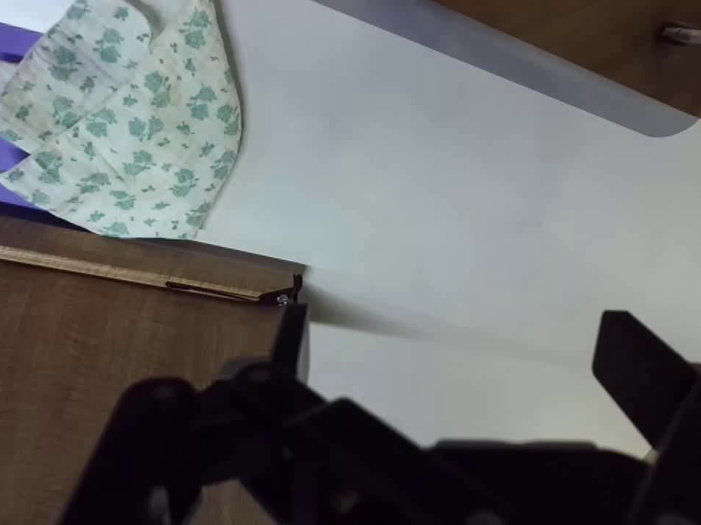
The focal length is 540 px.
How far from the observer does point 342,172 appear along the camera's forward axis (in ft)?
1.660

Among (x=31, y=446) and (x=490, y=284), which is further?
(x=490, y=284)

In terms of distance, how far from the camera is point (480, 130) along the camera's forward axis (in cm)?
51.6

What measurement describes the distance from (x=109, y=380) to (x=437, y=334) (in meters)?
0.367

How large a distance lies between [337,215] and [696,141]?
0.401m

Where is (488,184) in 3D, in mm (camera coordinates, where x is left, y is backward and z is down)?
(-142, -548, -80)

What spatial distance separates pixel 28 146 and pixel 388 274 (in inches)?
13.62

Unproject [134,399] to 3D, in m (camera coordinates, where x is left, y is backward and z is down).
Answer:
(0.042, -0.105, 0.027)

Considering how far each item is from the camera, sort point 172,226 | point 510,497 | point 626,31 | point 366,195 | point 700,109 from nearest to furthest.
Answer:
1. point 510,497
2. point 172,226
3. point 366,195
4. point 626,31
5. point 700,109

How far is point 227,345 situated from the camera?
46.6 centimetres

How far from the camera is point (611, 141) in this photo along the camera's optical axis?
554 millimetres

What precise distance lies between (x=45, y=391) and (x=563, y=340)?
58.3 centimetres

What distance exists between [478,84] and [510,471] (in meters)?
0.458

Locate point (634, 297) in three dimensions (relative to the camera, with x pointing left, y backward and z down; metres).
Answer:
(-0.363, -0.683, 0.044)

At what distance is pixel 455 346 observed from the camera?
0.657 metres

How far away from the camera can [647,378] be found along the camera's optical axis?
5.22 inches

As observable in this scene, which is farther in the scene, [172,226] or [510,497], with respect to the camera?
[172,226]

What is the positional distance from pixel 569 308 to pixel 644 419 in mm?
570

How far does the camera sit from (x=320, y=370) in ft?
2.060

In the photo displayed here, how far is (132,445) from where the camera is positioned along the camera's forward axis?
0.302 feet

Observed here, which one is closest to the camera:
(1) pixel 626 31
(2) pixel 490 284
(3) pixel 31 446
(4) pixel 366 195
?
(3) pixel 31 446

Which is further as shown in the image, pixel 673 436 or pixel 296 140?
pixel 296 140

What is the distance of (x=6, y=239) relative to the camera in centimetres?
43.3
